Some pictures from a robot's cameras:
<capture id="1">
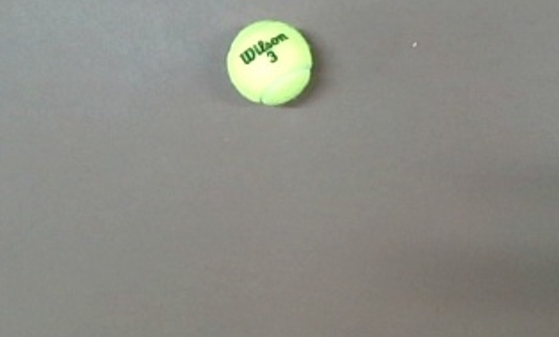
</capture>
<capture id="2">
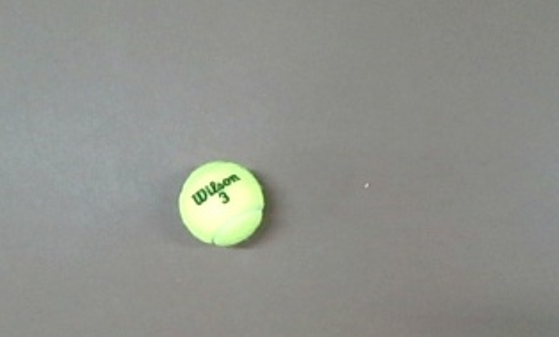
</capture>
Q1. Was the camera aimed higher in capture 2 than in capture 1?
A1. yes

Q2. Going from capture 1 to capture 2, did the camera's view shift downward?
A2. no

